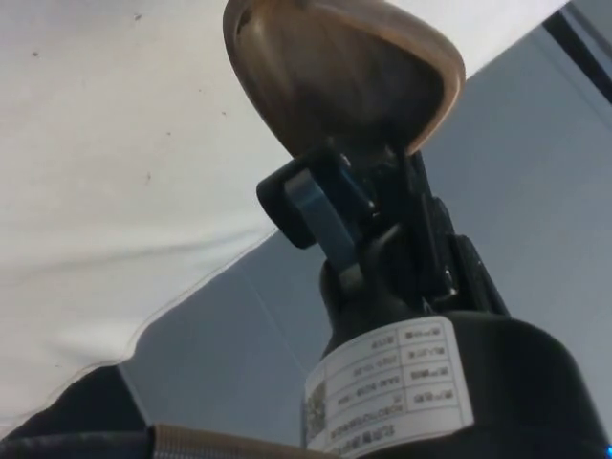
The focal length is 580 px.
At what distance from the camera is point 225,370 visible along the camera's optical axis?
43.63 inches

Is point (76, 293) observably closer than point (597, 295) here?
Yes

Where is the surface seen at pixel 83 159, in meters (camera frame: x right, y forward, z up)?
(-0.134, 0.350, 0.048)

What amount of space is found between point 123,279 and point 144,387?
674mm

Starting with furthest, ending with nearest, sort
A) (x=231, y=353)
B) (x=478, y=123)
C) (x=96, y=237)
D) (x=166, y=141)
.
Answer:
(x=231, y=353) > (x=478, y=123) > (x=96, y=237) > (x=166, y=141)

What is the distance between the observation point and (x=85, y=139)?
1.097 ft

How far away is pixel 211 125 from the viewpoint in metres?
0.399

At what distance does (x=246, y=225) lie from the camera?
24.13 inches

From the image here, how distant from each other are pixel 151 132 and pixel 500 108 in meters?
0.741

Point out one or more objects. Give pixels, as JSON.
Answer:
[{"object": "cup", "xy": [344, 71]}]

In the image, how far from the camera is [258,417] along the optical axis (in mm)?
1104

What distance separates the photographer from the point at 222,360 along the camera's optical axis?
1.108 metres

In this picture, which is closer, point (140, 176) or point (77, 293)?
point (140, 176)

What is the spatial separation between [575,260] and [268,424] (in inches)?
24.38

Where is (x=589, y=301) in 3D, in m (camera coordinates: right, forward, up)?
(0.473, 0.984, -0.103)

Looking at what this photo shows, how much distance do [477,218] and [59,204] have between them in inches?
30.54

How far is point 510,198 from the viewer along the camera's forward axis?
98.3cm

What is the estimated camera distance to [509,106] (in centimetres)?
95.8
